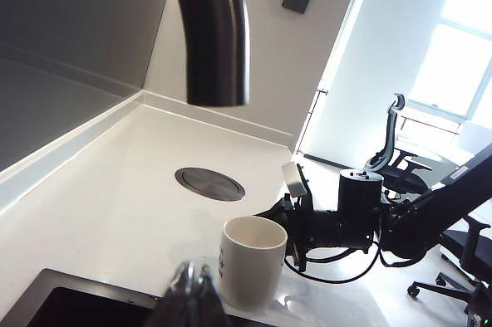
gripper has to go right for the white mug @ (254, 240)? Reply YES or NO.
YES
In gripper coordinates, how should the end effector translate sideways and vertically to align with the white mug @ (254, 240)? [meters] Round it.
Right: 0.04 meters, down: 0.31 meters
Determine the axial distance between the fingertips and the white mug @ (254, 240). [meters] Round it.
Approx. 0.32 meters
